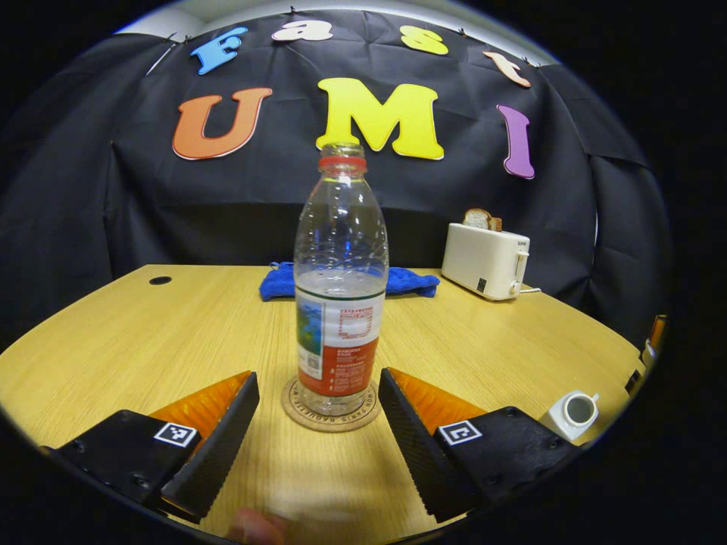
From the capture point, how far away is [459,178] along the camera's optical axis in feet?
1.857

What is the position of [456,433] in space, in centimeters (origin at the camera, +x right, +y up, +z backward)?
(3.8, -6.6, -6.6)

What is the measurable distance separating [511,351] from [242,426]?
0.317 metres

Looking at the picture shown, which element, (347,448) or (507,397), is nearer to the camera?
(347,448)

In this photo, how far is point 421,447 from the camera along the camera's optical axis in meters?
0.070

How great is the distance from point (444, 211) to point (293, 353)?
0.528m

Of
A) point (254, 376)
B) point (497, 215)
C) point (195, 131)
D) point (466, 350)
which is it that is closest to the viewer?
point (254, 376)

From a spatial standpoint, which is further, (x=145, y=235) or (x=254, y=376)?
(x=145, y=235)

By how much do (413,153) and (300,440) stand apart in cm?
64.4

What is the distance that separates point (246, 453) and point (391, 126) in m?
0.707

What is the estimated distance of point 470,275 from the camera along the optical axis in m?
0.488

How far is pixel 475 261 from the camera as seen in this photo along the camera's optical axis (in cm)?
47.5

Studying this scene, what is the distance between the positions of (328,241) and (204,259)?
0.533m

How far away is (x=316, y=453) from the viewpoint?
118mm

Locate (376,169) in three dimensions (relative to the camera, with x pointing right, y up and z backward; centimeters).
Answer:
(4.0, 27.6, -52.6)

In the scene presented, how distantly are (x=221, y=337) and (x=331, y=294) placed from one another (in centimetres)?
20.3

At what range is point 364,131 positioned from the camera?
50.1cm

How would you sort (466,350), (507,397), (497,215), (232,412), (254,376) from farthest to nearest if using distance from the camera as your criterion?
(497,215), (466,350), (507,397), (254,376), (232,412)

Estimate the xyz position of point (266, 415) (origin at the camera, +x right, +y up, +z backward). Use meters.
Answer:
(-0.070, -0.127, -0.145)

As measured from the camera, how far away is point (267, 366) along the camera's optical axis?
206mm

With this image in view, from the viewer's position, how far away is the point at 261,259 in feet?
1.754

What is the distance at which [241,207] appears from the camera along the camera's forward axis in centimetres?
48.8

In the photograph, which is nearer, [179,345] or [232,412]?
[232,412]
